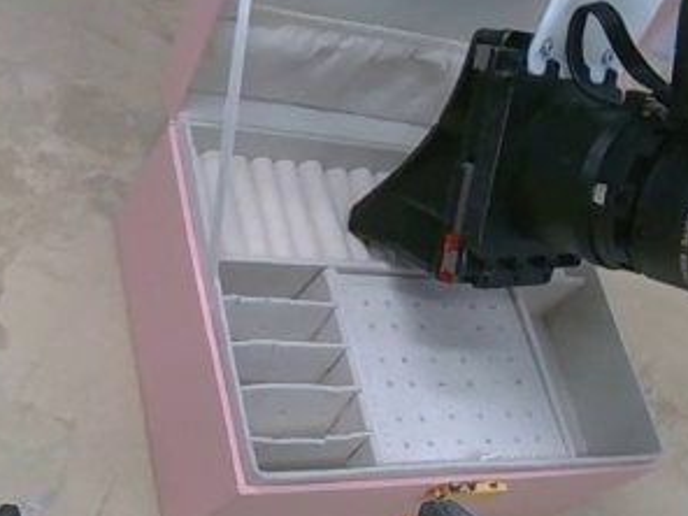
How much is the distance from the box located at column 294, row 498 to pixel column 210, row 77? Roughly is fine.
18 centimetres.

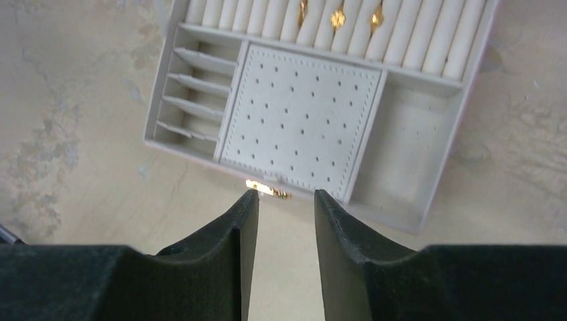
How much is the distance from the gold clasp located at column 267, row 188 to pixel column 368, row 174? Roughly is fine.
8 centimetres.

